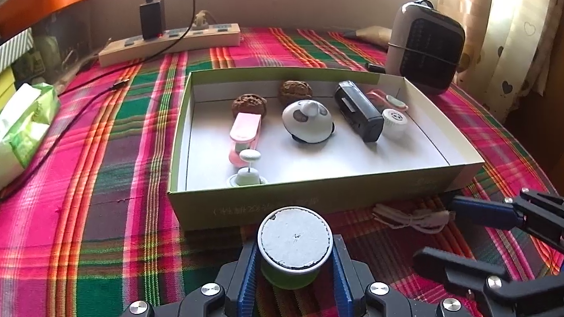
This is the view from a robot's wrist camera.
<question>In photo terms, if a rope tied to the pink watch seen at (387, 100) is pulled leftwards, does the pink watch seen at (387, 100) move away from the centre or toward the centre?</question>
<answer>toward the centre</answer>
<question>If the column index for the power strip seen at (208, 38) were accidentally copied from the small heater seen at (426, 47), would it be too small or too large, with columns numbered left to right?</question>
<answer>too large</answer>
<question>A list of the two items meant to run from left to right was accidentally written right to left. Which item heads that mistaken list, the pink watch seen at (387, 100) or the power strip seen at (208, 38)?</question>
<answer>the pink watch</answer>
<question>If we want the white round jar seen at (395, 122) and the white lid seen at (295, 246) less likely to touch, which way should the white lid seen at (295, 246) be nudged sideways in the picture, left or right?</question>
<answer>left</answer>
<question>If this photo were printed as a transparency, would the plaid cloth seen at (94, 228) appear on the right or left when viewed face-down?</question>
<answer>right</answer>
